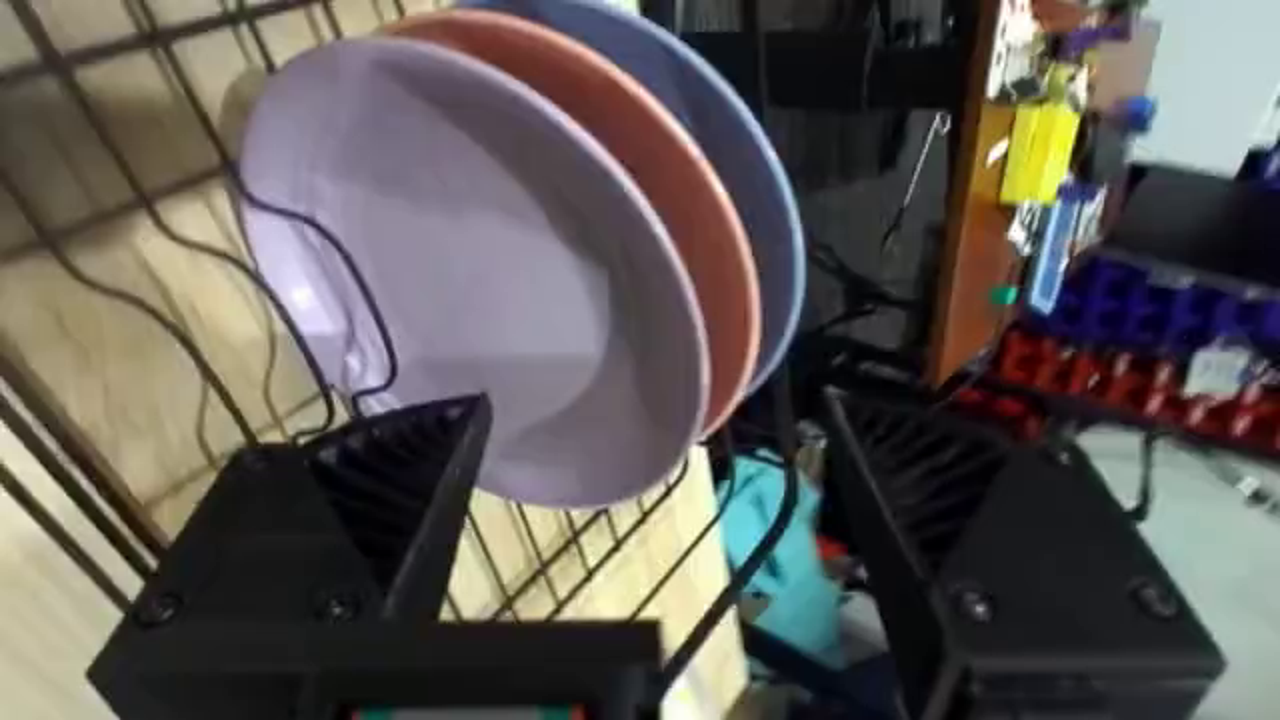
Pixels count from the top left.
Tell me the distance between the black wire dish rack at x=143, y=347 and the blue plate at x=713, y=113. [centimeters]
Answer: 21.1
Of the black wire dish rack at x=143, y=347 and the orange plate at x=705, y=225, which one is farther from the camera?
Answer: black wire dish rack
